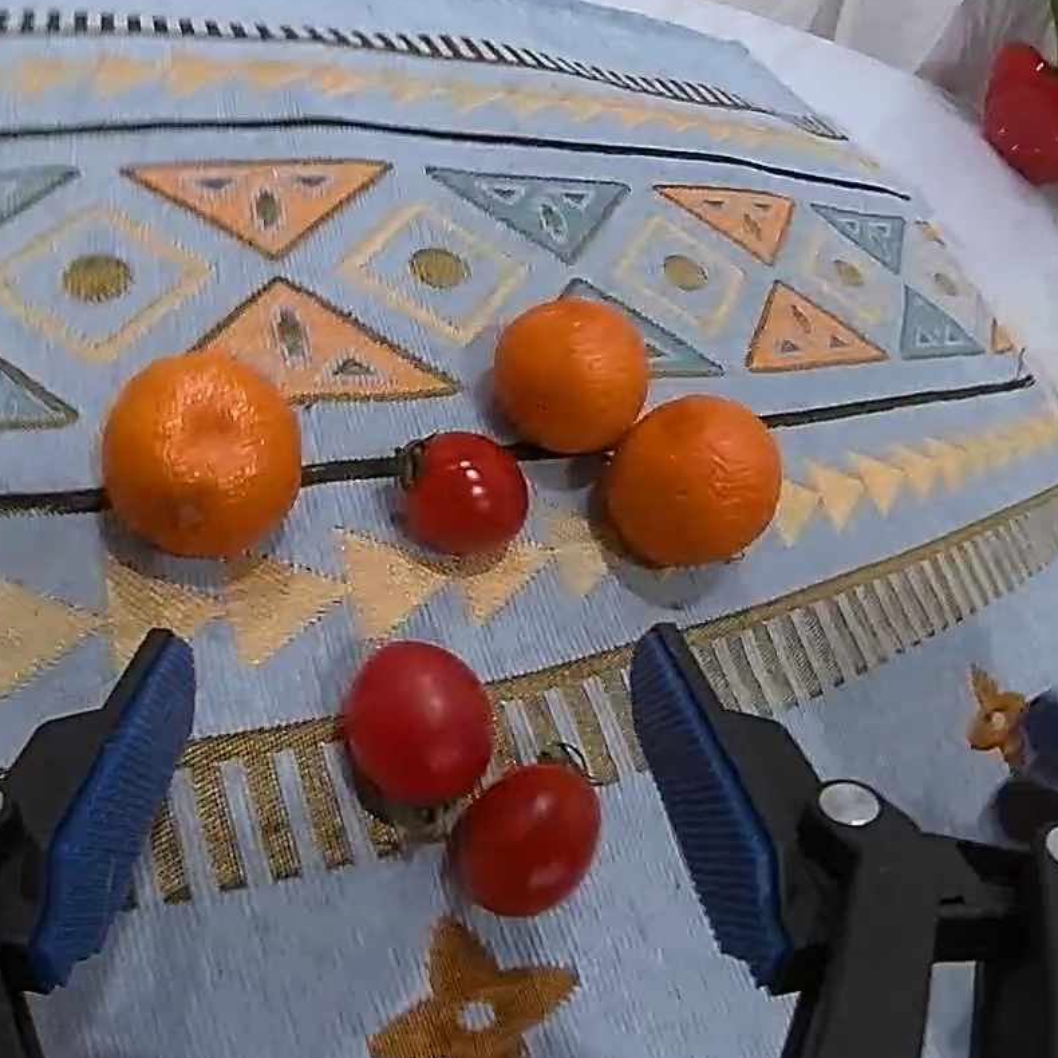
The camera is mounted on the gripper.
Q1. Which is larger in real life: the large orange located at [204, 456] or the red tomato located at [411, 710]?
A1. The large orange.

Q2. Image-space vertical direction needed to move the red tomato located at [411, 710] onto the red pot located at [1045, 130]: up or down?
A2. Up.

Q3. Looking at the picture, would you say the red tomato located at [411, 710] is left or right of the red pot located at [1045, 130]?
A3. Left.

